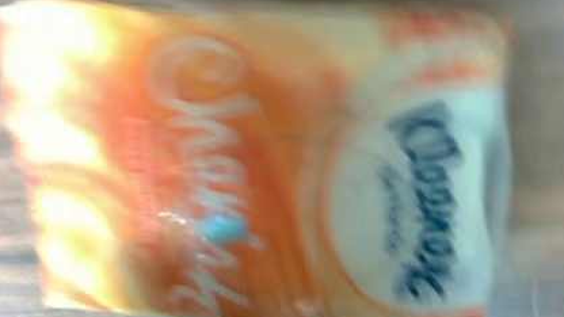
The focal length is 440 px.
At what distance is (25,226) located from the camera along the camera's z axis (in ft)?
0.365

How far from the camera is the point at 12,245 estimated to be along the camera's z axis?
11.4 cm

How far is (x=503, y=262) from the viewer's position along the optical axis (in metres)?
0.089

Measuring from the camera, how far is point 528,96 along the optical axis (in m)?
0.079

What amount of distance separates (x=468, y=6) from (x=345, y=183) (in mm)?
39

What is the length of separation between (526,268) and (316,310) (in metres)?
0.048

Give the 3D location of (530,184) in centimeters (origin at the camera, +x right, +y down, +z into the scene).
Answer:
(4.9, 0.5, 8.4)

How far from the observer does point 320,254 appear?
72mm

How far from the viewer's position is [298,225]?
7.2cm

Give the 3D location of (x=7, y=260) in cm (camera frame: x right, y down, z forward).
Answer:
(-7.1, 2.7, 11.6)

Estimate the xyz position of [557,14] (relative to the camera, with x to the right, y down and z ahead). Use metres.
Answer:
(0.048, -0.025, 0.074)

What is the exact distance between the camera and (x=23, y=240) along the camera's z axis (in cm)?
11.2

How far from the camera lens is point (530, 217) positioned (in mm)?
86

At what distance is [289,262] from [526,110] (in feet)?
0.170

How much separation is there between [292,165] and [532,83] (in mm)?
47

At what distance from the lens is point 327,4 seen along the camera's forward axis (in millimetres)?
81
